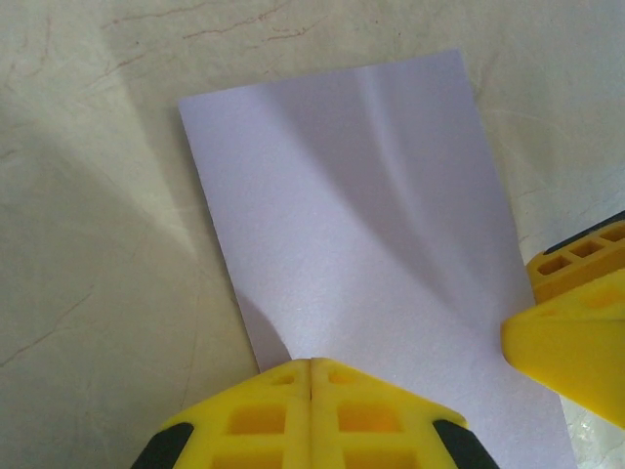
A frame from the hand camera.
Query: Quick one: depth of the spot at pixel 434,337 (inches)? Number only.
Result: 4.7
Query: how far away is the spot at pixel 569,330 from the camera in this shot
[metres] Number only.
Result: 0.102
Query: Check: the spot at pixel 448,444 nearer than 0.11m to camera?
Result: Yes
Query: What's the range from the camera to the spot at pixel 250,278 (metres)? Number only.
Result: 0.086
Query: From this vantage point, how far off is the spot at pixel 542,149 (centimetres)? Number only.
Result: 15.4
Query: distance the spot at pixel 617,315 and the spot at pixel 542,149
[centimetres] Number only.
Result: 8.3
